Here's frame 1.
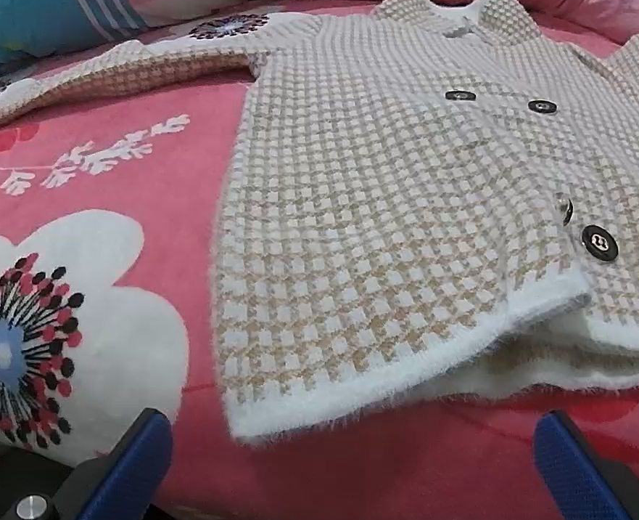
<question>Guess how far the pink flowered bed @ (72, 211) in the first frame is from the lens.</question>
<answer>~299 mm</answer>
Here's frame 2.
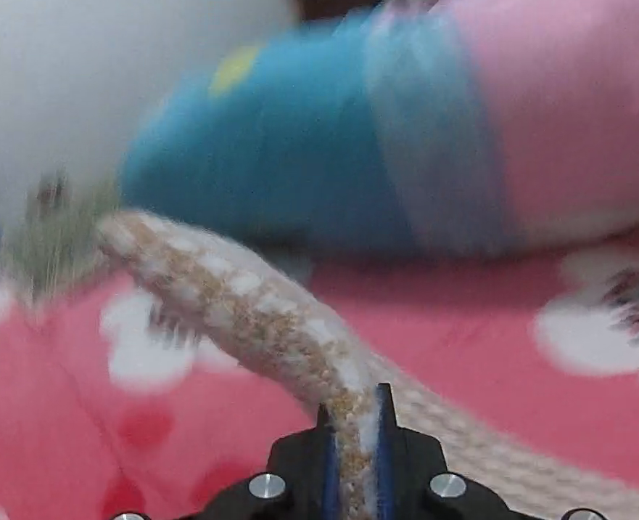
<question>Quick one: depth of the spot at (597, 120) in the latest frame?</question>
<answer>~286 mm</answer>
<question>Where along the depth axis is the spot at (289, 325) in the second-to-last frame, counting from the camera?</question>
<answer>~211 mm</answer>
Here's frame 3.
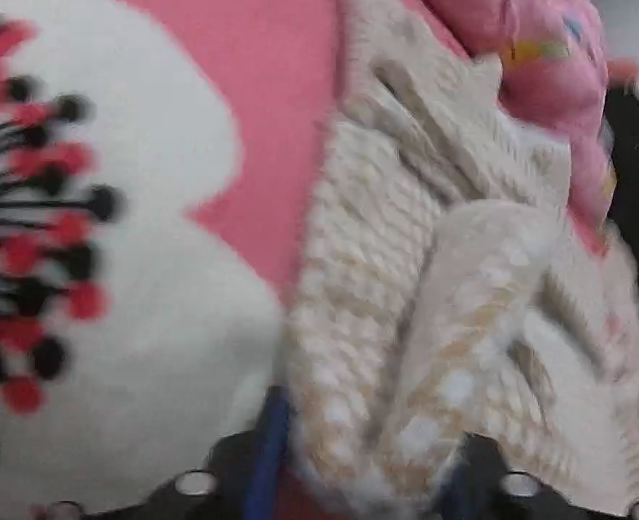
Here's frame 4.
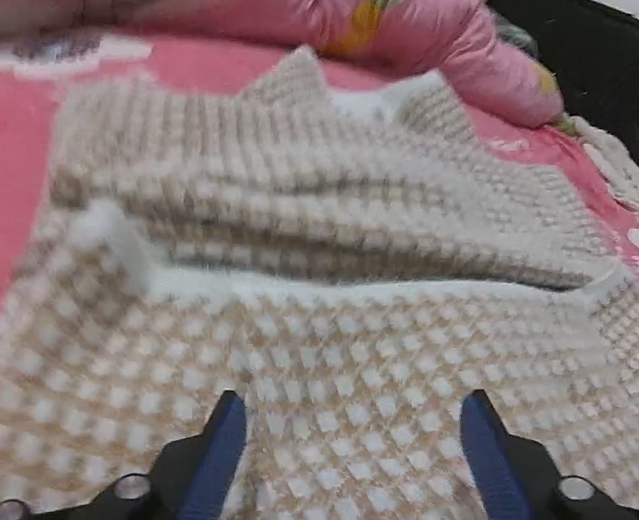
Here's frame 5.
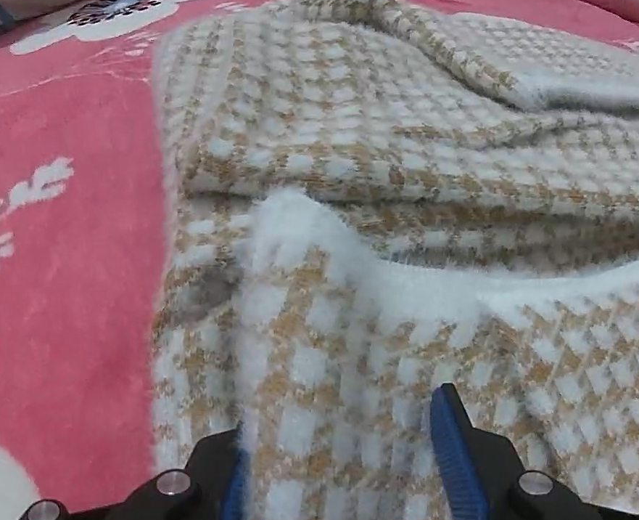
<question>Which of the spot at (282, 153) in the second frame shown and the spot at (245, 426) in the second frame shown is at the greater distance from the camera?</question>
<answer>The spot at (282, 153) in the second frame shown</answer>
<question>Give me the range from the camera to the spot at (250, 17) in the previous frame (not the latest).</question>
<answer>~620 mm</answer>
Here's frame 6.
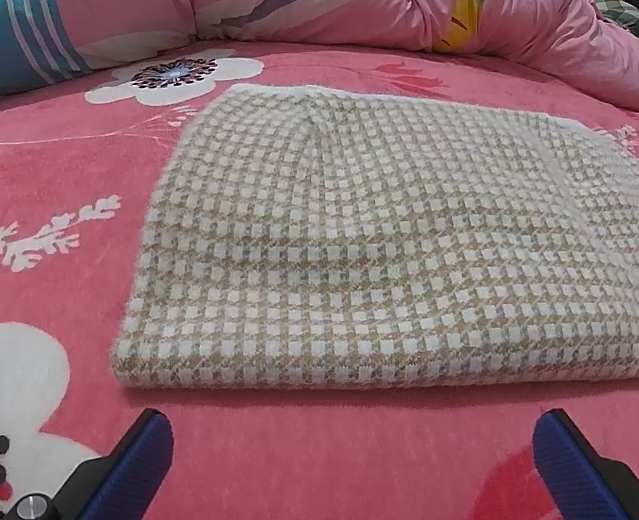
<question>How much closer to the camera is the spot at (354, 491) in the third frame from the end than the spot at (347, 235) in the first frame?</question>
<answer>122 mm</answer>
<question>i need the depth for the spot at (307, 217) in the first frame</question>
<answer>~261 mm</answer>
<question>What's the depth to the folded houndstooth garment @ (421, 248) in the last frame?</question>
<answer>~260 mm</answer>
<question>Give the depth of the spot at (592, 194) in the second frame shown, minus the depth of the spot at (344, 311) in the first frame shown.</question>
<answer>118 mm</answer>
